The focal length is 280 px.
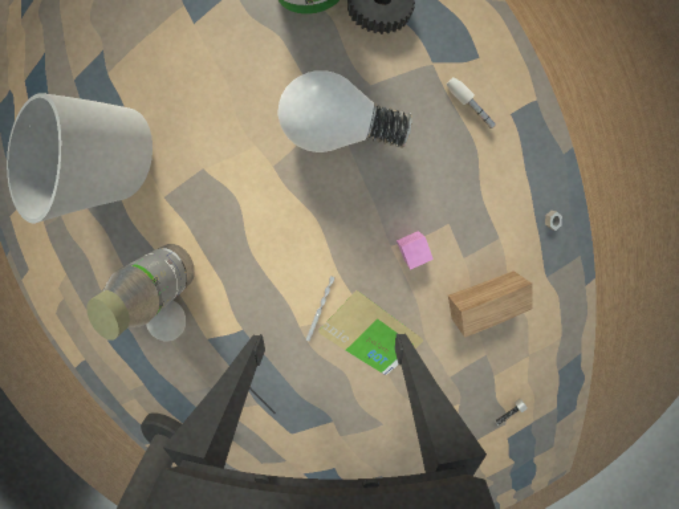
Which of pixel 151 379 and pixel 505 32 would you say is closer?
pixel 505 32

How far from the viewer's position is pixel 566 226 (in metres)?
0.222

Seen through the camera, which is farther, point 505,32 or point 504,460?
point 504,460

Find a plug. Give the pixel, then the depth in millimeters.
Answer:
[467, 97], 180 millimeters

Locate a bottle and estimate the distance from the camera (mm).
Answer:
(141,290), 157 mm

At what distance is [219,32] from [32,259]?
379mm

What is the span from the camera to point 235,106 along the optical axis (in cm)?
19.2

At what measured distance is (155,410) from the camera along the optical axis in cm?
29.1

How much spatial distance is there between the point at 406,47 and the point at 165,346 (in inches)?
14.43

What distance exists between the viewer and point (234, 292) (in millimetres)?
238

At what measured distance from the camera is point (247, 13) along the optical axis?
0.167 m

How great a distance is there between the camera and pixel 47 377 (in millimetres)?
1113

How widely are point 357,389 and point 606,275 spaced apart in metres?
1.387

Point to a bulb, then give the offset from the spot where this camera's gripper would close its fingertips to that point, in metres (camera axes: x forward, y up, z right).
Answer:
(337, 114), offset (-0.009, 0.131, 0.005)

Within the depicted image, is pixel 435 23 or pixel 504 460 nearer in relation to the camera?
pixel 435 23

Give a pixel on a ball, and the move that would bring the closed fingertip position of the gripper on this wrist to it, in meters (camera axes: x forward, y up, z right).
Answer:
[167,322], offset (0.051, -0.008, -0.142)

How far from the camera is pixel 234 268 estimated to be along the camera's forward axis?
231mm

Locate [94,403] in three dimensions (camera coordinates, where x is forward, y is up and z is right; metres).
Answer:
(1.138, -0.938, -1.538)

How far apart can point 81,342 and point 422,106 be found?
0.484 meters

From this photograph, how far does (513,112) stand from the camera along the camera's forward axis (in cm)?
19.2

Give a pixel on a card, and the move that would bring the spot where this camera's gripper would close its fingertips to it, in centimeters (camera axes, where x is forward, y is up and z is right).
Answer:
[366,332], offset (9.1, -1.9, 3.1)

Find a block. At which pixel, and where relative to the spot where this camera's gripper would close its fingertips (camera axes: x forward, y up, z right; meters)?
[414,249], offset (0.049, 0.055, 0.062)

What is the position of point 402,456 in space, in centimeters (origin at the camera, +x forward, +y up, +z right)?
(31.5, -27.7, 8.6)
